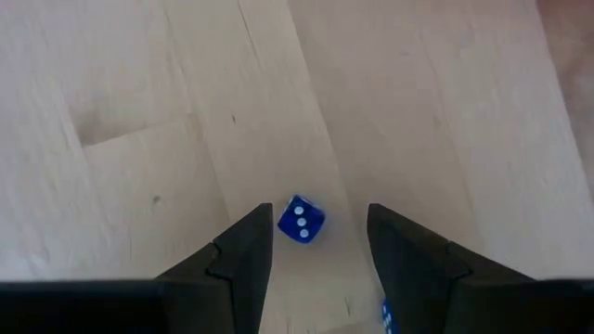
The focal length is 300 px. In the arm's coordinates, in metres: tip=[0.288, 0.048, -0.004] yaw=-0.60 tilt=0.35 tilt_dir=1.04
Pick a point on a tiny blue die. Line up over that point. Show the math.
Tiny blue die: pixel (301, 220)
Where the gripper would land: (324, 218)
Gap right in the picture ≈ -0.009 m
Gap up in the picture ≈ 0.000 m
Picture right, in the arm's axes = (cos(yaw), sin(yaw)) = (cos(-0.60), sin(-0.60)) = (0.825, -0.565)
Picture up, in the arm's axes = (-sin(yaw), cos(yaw)) = (0.565, 0.825)
Move = gap right · picture right + gap up · picture up = -0.009 · (0.825, -0.565) + 0.000 · (0.565, 0.825) = (-0.007, 0.005) m
Target = tip + move = (0.288, 0.048) + (-0.007, 0.005) = (0.281, 0.053) m
Distance to move = √((-0.007)² + 0.005²) = 0.009 m
Already lined up (within 0.02 m)? 0.009 < 0.02, so yes
